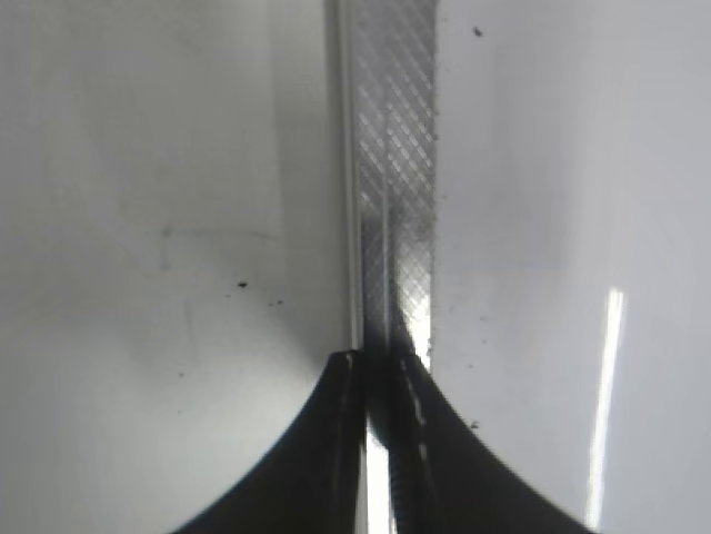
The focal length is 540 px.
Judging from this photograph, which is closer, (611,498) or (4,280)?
(4,280)

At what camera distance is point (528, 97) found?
0.116 metres

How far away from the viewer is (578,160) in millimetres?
122

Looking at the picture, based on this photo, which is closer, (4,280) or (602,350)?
(4,280)

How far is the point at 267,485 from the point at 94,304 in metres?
0.065

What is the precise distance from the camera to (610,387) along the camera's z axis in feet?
0.461

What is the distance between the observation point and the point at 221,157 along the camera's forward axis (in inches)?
4.39

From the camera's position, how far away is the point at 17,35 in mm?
101

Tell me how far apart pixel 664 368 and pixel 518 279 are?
0.051m

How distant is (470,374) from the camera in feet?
0.432

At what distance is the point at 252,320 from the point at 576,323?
77 millimetres

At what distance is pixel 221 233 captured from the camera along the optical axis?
116 millimetres

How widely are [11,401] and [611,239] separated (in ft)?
0.457

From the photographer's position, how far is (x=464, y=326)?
0.128 meters

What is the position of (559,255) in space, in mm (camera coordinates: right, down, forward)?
(47, 1, 127)

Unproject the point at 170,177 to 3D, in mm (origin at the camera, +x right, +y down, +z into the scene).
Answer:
(-37, -14, 111)

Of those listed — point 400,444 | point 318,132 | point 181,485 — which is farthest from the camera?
point 181,485

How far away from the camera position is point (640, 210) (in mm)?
128

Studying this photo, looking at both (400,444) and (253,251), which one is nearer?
(400,444)

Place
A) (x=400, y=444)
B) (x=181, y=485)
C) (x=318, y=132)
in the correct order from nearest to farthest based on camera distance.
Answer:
1. (x=400, y=444)
2. (x=318, y=132)
3. (x=181, y=485)

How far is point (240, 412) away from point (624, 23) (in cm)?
12.0

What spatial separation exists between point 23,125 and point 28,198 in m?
0.014

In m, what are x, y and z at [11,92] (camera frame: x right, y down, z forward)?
(-0.064, -0.029, 0.103)
